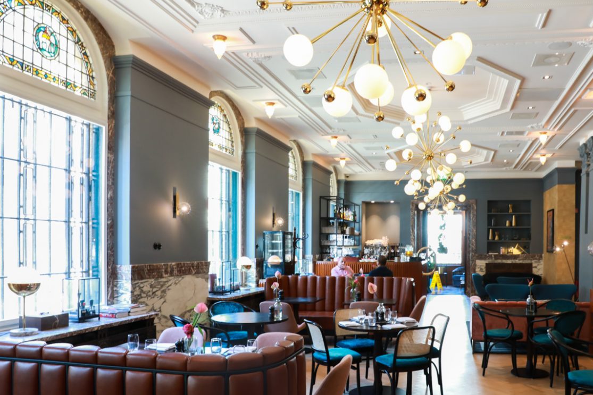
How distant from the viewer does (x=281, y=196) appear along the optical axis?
42.5 feet

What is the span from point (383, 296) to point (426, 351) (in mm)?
4295

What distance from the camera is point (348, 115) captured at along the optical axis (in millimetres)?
11144

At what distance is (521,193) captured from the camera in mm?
19075

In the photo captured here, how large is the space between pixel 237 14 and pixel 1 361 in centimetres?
408

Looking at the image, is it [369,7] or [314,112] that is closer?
[369,7]

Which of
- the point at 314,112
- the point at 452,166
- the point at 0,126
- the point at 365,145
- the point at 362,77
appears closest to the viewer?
the point at 362,77

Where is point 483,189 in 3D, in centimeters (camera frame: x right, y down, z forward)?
(642, -27, 1937)

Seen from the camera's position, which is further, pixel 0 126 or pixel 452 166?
pixel 452 166

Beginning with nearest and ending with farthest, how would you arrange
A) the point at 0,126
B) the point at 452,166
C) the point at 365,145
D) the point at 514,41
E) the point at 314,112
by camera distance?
the point at 0,126, the point at 514,41, the point at 314,112, the point at 365,145, the point at 452,166

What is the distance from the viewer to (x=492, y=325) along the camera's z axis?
350 inches

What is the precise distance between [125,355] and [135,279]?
3.77 metres

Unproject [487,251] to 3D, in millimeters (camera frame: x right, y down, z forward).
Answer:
(6481, 1842, 19061)

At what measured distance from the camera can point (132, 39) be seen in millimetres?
6879

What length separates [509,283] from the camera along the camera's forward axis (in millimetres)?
16315

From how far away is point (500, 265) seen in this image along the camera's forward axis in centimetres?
1868

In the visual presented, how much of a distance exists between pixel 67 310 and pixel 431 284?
1513cm

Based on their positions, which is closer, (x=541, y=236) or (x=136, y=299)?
(x=136, y=299)

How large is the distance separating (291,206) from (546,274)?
865 centimetres

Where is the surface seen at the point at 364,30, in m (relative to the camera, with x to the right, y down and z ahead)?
(0.41, -1.01, 3.44)

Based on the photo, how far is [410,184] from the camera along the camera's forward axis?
9590 mm

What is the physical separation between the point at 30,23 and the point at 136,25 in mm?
1146

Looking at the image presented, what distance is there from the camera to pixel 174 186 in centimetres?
797
